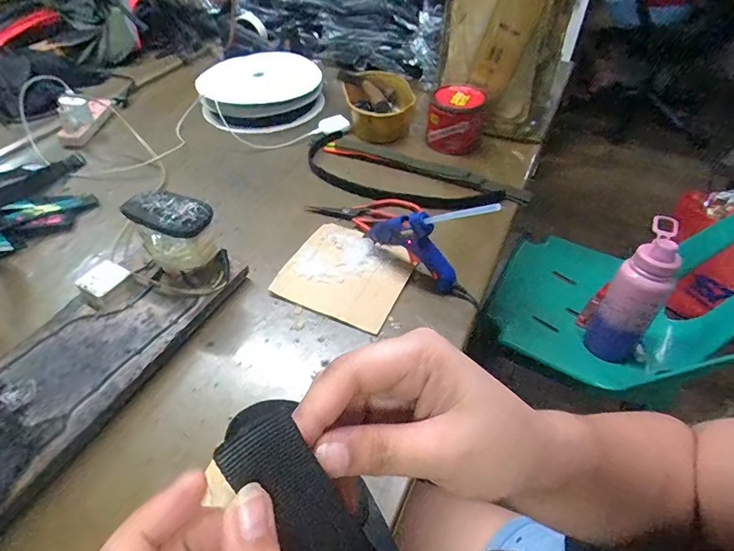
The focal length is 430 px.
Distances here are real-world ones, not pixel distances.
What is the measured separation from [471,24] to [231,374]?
694 millimetres

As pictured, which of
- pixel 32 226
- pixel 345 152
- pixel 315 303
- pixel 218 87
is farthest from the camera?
pixel 218 87

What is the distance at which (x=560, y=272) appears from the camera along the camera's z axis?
1011mm

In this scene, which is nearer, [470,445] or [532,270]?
[470,445]

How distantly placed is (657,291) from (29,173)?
105.8 centimetres

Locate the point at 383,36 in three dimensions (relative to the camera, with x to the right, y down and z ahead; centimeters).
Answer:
(3.8, -54.3, 98.2)

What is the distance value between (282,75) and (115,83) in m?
0.44

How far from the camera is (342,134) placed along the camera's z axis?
2.715ft

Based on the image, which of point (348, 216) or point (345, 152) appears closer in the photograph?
point (348, 216)

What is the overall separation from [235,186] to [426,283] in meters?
0.36

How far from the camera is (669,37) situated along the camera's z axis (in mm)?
2075

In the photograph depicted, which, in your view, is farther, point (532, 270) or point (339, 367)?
point (532, 270)

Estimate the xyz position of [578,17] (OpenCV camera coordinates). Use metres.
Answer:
(0.727, -0.888, 1.485)

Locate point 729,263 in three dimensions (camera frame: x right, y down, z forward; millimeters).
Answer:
(1001, -34, 1194)

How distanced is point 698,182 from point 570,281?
4.306 ft

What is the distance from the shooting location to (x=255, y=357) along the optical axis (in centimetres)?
49.8

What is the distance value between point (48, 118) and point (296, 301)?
63.5 centimetres

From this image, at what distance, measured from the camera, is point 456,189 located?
0.72 meters

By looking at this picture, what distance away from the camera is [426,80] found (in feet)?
3.28

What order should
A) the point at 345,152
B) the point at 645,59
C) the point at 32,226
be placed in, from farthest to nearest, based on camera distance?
the point at 645,59 → the point at 345,152 → the point at 32,226

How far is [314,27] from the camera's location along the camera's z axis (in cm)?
105.2

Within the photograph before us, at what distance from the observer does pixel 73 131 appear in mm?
815

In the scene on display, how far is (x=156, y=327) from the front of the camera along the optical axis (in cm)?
48.6
